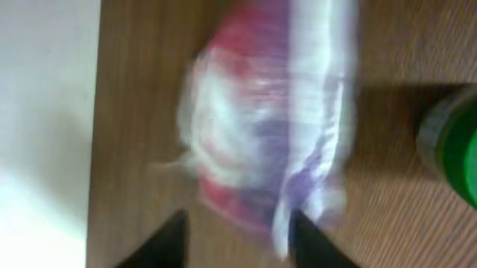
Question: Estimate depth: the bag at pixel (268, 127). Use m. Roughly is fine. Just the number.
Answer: 0.22

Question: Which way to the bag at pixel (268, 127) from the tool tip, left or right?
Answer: right

